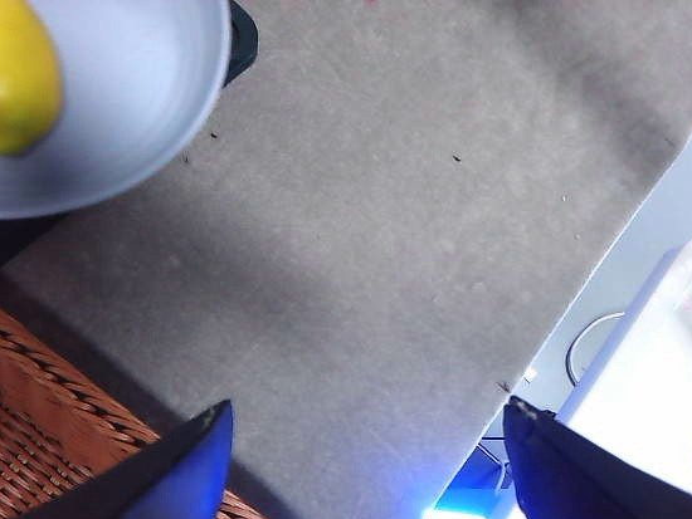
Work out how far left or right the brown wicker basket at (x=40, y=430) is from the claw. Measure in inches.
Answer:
left: 6.7 in
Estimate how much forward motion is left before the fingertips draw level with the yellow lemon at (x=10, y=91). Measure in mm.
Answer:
197 mm
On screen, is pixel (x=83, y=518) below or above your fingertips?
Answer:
below
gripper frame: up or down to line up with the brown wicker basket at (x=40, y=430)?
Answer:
down
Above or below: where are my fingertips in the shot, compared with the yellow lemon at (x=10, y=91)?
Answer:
below
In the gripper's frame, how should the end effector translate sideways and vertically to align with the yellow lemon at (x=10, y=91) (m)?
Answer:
left: 0.184 m, up: 0.071 m
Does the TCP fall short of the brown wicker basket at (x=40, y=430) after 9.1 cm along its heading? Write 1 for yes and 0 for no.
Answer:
1
